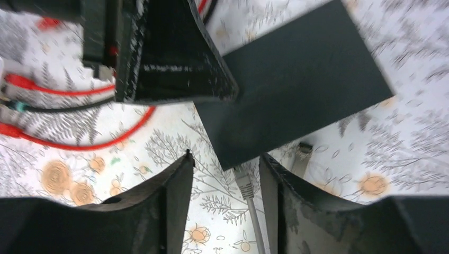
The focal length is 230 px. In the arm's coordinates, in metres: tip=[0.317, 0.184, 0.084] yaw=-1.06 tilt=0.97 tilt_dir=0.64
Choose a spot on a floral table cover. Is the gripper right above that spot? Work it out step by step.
Floral table cover: pixel (380, 156)
Where the gripper would land: (238, 154)
Error right in the picture ≈ 0.128 m
Error up in the picture ≈ -0.002 m
Picture right, in the arm's axes = (cos(yaw), sin(yaw)) = (cos(-1.06), sin(-1.06)) = (0.489, -0.872)
Picture up, in the arm's axes = (-sin(yaw), cos(yaw)) = (0.872, 0.489)
Move = error right × picture right + error up × picture up = 0.128 × (0.489, -0.872) + (-0.002) × (0.872, 0.489) = (0.061, -0.113) m
New position = tip + move = (0.317, 0.184) + (0.061, -0.113) = (0.378, 0.071) m
Distance to move = √(0.061² + (-0.113)²) = 0.128 m
Lined up (within 0.02 m)? 0.128 ≥ 0.02, so no
